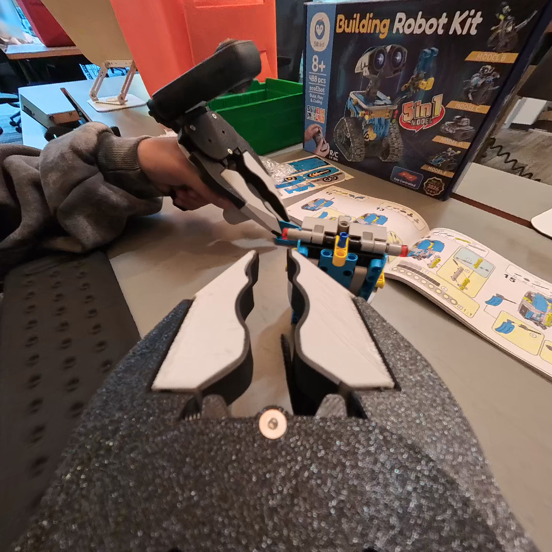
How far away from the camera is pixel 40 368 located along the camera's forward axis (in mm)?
187

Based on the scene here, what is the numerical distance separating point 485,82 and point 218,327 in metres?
0.416

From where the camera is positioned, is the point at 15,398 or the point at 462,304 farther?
the point at 462,304

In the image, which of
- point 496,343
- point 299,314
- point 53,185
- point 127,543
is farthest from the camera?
point 53,185

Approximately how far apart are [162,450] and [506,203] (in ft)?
1.776

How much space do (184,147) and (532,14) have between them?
0.371 metres

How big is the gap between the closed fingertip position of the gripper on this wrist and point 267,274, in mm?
131

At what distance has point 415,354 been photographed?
7.2cm

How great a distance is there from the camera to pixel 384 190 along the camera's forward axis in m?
0.416

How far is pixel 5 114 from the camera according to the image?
3190 millimetres

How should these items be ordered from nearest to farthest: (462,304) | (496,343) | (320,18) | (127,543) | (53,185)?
1. (127,543)
2. (496,343)
3. (462,304)
4. (53,185)
5. (320,18)

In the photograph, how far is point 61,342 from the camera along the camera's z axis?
202 mm

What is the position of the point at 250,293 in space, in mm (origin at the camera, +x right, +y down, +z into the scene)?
(-12, 8, 104)

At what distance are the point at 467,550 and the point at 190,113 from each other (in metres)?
0.315

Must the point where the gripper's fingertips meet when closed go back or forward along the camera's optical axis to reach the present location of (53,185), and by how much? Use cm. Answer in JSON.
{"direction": "forward", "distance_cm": 10.4}

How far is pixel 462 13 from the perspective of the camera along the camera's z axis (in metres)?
0.260

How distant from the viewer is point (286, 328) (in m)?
0.233

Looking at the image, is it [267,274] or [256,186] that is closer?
[267,274]

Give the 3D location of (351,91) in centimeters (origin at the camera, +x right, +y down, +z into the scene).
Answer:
(12.8, -31.4, 39.5)

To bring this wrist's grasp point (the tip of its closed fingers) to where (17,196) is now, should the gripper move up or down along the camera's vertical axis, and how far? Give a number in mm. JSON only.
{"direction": "up", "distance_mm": 73}

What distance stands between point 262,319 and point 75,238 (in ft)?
0.822

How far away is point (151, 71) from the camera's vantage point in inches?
26.51

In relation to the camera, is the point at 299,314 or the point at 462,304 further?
the point at 462,304

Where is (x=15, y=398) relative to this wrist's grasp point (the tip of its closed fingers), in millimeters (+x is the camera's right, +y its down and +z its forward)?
(-192, 106, 20)

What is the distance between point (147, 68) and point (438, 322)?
964 mm

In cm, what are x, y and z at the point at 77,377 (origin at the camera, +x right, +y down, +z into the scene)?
(-15.5, 8.0, 18.2)

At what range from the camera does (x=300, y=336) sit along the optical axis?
0.255ft
